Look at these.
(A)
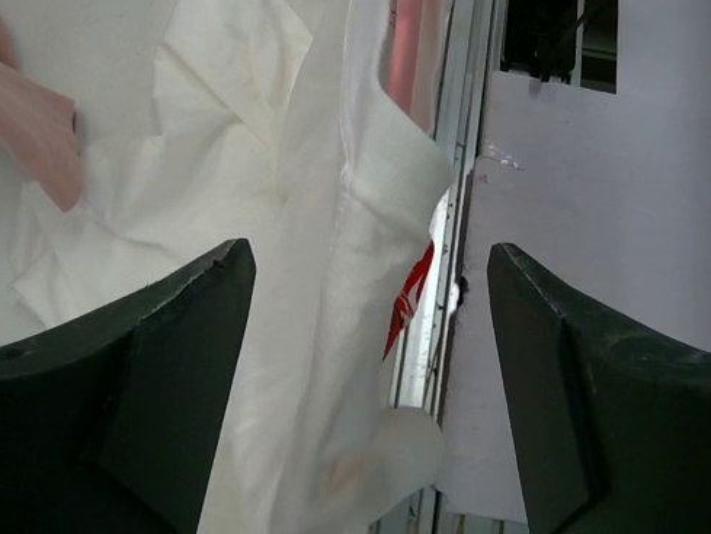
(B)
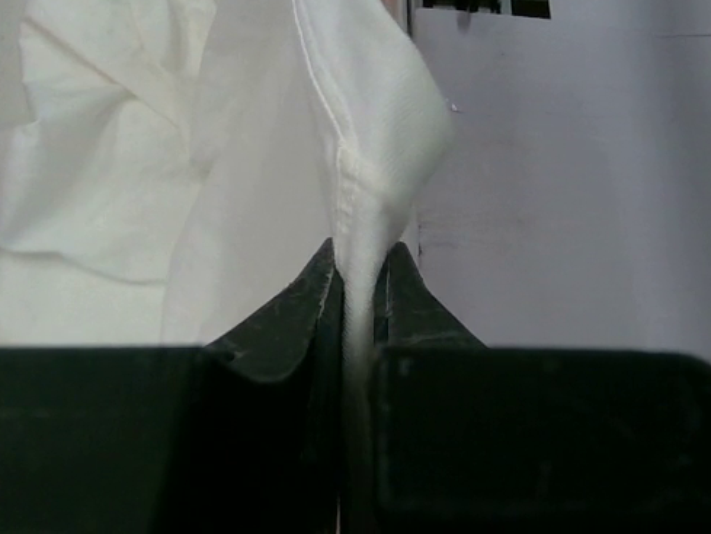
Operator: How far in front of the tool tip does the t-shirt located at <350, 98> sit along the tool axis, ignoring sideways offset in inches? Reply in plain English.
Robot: I'd say 0.4 in.
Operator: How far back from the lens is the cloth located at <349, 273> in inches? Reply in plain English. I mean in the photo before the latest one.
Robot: Its depth is about 6.6 in.
